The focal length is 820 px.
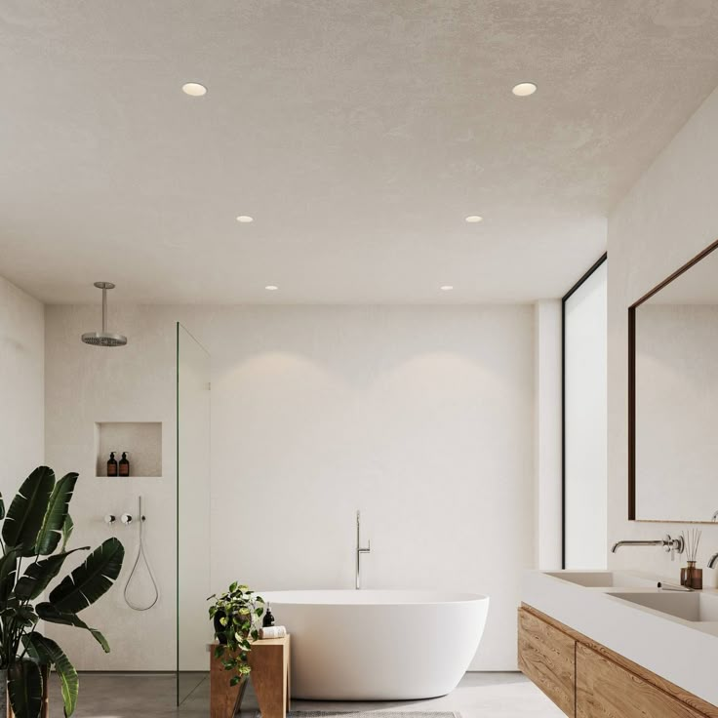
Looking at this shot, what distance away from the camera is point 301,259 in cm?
487

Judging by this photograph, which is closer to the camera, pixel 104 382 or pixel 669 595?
pixel 669 595

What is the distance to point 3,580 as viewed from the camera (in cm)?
391

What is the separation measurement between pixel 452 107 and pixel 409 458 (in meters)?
3.54

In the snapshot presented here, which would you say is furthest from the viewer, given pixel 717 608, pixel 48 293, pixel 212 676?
pixel 48 293

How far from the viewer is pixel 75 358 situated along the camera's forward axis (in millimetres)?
6082

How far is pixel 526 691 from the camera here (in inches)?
210

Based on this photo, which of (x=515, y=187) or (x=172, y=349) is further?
(x=172, y=349)

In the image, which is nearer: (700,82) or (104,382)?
(700,82)

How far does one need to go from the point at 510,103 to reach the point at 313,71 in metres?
0.69

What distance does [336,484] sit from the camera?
6.00m

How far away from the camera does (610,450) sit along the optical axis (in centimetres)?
376

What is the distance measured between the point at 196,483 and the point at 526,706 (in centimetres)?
246

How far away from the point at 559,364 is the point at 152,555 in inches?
127

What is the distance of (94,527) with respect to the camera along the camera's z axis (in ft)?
19.6

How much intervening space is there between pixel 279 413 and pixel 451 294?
5.02ft

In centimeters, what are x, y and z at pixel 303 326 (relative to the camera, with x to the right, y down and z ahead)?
(-41, -24, 613)

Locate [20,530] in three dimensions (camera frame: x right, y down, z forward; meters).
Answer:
(-1.63, 0.83, 3.97)

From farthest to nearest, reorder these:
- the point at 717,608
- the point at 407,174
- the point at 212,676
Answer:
the point at 212,676
the point at 407,174
the point at 717,608

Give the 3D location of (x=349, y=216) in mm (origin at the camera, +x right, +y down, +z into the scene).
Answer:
(-46, -704, 4051)

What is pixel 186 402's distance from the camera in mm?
5023

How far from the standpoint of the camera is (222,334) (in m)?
6.13

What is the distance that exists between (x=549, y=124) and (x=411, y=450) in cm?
341
